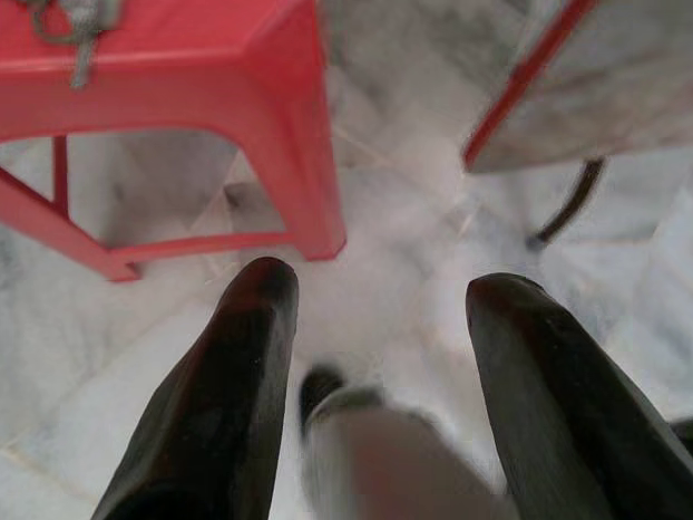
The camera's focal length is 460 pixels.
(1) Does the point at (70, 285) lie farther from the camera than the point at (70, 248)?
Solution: yes
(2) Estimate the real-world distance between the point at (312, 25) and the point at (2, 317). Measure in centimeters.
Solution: 61.9 centimeters
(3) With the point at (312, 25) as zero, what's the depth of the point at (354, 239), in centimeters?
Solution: 41.9 centimeters
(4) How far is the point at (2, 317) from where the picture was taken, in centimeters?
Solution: 61.3 centimeters
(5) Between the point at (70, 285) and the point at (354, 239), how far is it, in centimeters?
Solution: 39.9 centimeters
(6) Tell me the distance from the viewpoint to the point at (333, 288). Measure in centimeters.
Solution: 64.5 centimeters
